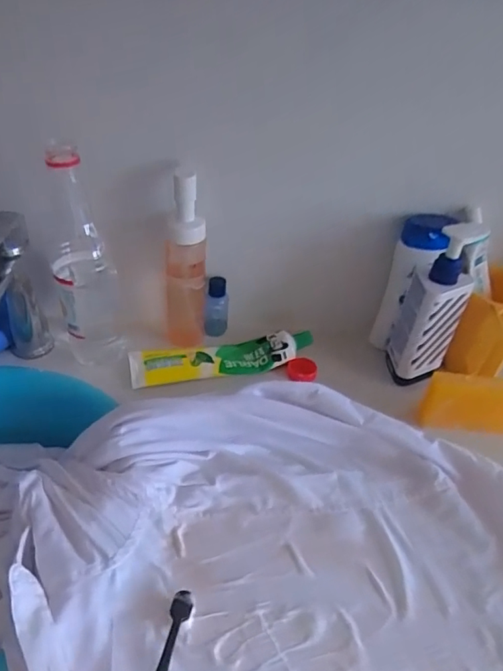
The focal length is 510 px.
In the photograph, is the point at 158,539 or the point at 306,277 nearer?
the point at 158,539

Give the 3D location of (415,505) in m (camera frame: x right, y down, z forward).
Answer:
(0.143, 0.151, 0.449)

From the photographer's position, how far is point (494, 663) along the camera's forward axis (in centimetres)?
34.8

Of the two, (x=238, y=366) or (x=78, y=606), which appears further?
(x=238, y=366)

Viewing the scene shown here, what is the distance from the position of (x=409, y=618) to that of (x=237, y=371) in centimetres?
30.1

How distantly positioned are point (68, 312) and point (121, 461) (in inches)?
7.02

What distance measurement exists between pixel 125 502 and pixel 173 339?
0.843 ft

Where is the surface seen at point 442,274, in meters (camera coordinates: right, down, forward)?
(0.182, -0.055, 0.527)

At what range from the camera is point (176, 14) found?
0.475 m

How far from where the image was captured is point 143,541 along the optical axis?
391mm

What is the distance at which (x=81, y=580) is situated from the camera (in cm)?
35.1

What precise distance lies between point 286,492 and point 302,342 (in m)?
0.197

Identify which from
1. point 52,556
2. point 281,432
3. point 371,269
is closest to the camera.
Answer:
point 52,556

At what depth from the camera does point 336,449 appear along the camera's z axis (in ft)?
1.606

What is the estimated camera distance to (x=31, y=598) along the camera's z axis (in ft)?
1.068

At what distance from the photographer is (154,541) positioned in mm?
396

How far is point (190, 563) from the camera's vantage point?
389 millimetres

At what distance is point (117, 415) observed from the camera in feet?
1.556

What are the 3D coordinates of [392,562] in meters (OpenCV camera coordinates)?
(0.114, 0.184, 0.405)

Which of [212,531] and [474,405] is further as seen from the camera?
[474,405]

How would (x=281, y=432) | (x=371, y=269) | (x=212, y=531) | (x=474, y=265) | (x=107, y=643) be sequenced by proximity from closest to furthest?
(x=107, y=643) → (x=212, y=531) → (x=281, y=432) → (x=474, y=265) → (x=371, y=269)

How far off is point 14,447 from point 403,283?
45.9cm

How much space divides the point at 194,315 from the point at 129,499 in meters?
0.253
